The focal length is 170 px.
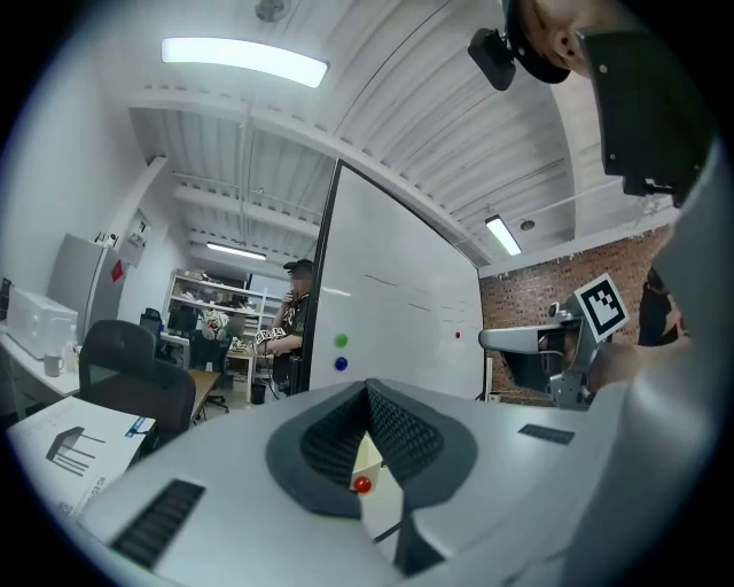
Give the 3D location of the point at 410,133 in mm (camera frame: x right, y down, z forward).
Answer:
(434, -1584, 1338)

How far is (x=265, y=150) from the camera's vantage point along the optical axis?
1474 millimetres

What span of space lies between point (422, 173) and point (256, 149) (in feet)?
6.523

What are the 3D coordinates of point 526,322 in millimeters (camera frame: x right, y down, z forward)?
(3077, 594, 2586)

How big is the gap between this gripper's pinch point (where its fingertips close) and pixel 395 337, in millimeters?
406

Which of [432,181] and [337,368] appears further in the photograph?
[432,181]

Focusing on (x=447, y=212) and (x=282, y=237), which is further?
(x=282, y=237)

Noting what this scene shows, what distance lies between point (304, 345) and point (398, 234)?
490mm

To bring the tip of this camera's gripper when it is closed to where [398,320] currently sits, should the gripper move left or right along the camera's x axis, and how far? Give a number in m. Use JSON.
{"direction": "right", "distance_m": 0.091}

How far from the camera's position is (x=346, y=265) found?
0.439 m

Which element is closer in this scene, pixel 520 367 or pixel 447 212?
pixel 520 367

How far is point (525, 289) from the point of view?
273.3 centimetres

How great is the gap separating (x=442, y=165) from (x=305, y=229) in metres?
2.283

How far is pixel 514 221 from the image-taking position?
90.80 inches

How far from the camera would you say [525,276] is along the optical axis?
2772 mm

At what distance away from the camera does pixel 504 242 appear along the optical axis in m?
2.184

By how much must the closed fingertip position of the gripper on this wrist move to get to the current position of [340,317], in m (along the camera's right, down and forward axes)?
(-0.070, 0.006, 0.288)

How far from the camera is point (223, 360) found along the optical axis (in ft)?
5.610

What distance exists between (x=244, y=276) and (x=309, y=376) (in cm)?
500.8

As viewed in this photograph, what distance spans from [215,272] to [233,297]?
1.140 m

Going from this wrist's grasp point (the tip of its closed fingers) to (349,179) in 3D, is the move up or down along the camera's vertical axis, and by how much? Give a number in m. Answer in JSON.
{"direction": "up", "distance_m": 0.421}

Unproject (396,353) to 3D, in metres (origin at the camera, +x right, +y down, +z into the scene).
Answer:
(0.088, 0.184, 0.493)

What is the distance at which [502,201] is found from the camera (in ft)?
6.481

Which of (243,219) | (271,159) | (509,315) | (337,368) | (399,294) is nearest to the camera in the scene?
(337,368)

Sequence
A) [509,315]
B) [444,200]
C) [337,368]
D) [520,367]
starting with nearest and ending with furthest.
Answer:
[520,367] → [337,368] → [444,200] → [509,315]

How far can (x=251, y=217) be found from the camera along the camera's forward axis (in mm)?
2335

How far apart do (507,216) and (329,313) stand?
3285 millimetres
